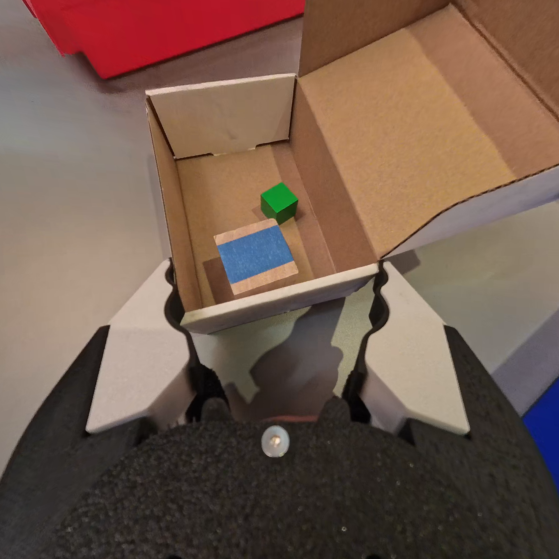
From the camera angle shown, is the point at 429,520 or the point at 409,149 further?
the point at 409,149

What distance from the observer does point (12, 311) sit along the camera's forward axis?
0.154 metres

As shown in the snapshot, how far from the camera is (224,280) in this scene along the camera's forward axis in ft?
0.552

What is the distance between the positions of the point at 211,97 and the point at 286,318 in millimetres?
161

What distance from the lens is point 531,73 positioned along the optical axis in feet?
0.389

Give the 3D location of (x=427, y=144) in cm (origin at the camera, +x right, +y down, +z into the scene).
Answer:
(8.1, -7.5, 12.9)

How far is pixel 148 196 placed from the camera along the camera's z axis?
189 millimetres

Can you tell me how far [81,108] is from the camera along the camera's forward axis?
0.699 feet

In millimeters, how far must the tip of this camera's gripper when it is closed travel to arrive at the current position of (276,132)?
121

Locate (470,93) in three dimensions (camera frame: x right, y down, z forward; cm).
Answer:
(10.5, -10.2, 12.9)

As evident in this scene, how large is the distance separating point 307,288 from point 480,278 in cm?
16.1

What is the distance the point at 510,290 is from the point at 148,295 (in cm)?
25.0

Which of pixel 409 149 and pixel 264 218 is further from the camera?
pixel 264 218

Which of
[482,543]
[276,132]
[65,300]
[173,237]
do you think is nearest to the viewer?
[482,543]

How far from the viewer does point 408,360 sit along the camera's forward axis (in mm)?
71

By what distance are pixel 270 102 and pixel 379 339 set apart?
0.186 metres

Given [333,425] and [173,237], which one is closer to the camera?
[333,425]

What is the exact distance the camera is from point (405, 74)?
143mm

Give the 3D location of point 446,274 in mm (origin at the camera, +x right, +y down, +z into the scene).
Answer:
(132, -4, 184)

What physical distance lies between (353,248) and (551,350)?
0.553 ft

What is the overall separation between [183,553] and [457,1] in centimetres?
26.6

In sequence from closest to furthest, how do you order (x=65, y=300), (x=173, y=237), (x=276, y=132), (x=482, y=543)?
(x=482, y=543)
(x=173, y=237)
(x=65, y=300)
(x=276, y=132)

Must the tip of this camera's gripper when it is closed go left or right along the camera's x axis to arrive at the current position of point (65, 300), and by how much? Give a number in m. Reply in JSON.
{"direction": "left", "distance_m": 0.144}

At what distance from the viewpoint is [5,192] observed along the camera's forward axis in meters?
0.181

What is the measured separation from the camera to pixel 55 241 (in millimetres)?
172

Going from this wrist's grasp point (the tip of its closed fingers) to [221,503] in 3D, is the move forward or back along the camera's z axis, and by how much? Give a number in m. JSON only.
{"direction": "back", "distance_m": 0.111}

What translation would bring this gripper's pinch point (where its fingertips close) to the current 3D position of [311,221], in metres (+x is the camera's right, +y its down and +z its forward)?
(0.026, -0.032, 0.036)
